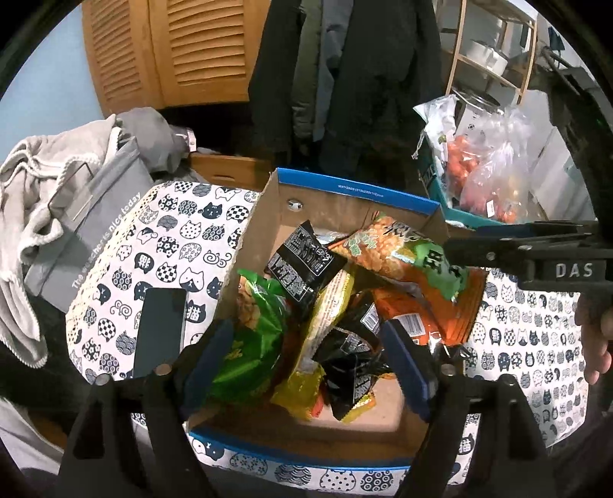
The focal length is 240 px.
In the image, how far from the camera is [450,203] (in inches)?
20.21

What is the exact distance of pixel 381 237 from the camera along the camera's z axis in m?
0.212

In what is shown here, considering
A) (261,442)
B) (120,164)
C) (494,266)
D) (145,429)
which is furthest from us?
(120,164)

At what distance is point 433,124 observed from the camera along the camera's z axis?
0.424 metres

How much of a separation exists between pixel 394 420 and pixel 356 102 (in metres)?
0.545

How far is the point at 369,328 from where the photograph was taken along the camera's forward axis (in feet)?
0.647

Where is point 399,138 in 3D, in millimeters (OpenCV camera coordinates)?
(245, -312, 518)

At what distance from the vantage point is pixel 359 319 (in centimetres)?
20.2

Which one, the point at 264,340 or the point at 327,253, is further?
the point at 327,253

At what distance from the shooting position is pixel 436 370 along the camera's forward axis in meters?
0.070

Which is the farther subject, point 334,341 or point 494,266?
point 334,341

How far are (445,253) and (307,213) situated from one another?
0.766 ft

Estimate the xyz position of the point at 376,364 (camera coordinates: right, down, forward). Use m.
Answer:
(0.055, 0.082, 0.164)

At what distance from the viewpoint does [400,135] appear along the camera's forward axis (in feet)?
1.678

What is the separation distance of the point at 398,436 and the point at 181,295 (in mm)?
353

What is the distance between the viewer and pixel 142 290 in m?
0.305

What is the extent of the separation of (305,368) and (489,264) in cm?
17.6

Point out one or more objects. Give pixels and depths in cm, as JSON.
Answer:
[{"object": "cat-print cloth", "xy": [172, 238], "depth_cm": 35.7}, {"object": "orange-and-green rice cracker bag", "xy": [406, 261], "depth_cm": 18.8}, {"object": "green snack bag", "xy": [253, 337], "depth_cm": 19.5}, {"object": "cardboard box", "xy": [356, 199], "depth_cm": 29.9}, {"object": "dark phone", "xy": [161, 330], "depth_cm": 27.4}, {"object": "black snack packet", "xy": [303, 257], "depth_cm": 26.4}]
